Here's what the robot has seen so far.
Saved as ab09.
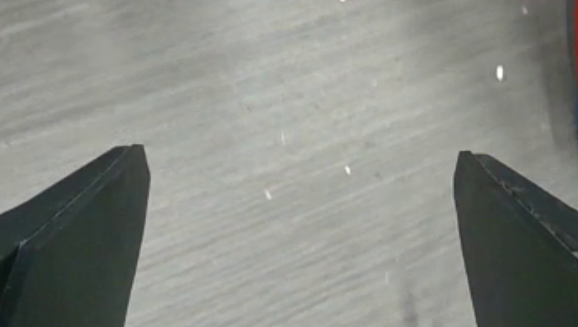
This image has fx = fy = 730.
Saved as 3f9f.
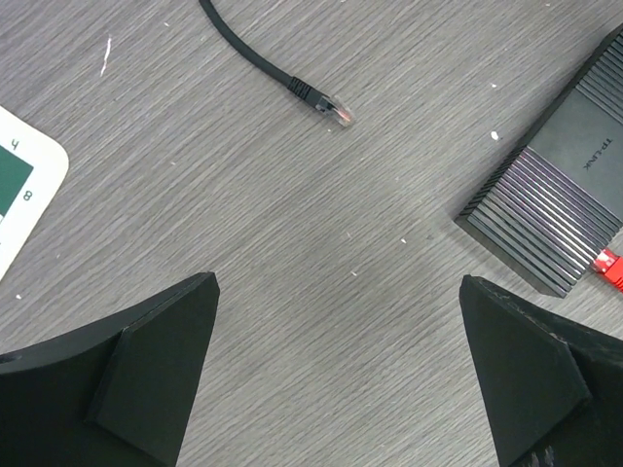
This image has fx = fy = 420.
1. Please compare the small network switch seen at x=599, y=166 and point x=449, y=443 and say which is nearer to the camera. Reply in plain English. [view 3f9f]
Should be the small network switch seen at x=599, y=166.
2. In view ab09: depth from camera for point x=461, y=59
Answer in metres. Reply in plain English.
It's 0.302m away.
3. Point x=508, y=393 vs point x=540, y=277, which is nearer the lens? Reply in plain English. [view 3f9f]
Point x=508, y=393 is in front.
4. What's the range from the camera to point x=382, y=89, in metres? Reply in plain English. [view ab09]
0.292m from the camera.
